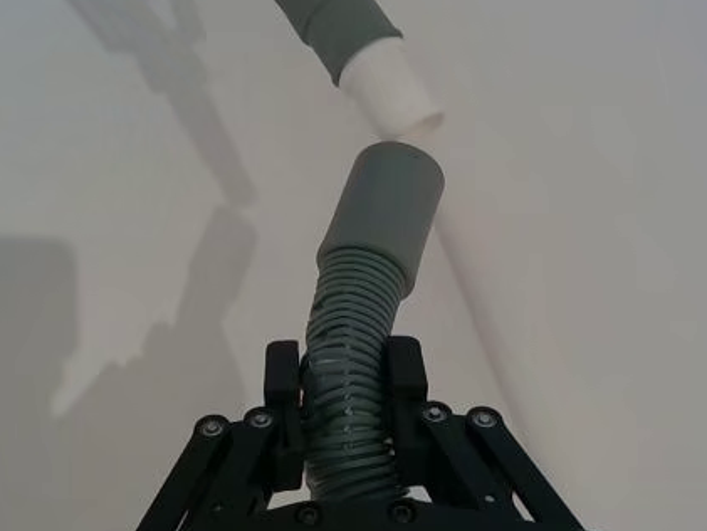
Of the cuff at x=385, y=200 and the point at x=660, y=400, which has the smaller depth? Answer in a sentence.
The cuff at x=385, y=200 is nearer the lens.

Measure the straight-line distance from the cuff at x=385, y=200 to the point at x=133, y=96. Tell me briefly.
7.3 inches

Which of these two is further from the camera: the point at x=83, y=175, the point at x=675, y=44? Answer in a sentence.
The point at x=675, y=44, it's more distant.

quick q: the point at x=440, y=318 farther from cam than the point at x=2, y=496? Write 1 for yes and 0 for no.
1

